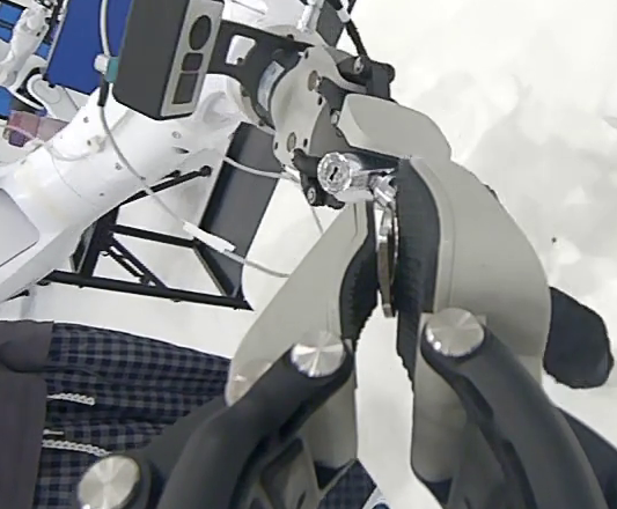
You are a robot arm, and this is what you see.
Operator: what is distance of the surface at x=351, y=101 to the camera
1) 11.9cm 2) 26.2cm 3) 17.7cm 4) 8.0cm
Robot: 2
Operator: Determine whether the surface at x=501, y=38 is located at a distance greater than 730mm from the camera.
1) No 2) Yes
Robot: 1
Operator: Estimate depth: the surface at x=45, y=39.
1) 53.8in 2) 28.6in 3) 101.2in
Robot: 3
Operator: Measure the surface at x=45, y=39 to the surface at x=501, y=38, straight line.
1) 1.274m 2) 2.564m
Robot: 2
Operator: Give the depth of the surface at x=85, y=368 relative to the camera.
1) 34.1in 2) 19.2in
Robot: 1
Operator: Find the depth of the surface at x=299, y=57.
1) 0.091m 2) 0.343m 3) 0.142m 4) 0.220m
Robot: 2
